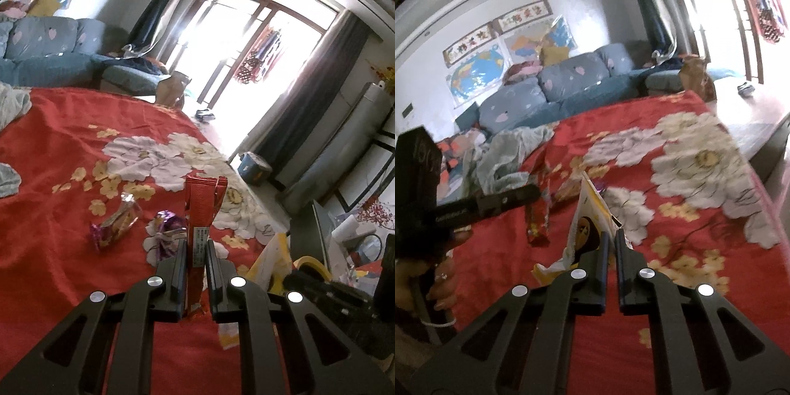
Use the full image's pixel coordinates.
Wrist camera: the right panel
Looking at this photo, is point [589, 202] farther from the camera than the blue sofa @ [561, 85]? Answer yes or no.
No.
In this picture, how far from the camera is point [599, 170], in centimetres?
32.3cm or so.
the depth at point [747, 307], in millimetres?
The depth is 96mm.
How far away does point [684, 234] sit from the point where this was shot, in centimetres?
It's roughly 17.9cm from the lens.
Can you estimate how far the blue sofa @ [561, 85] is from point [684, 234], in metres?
I get 2.582m.
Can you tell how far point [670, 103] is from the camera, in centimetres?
45.7cm, roughly.
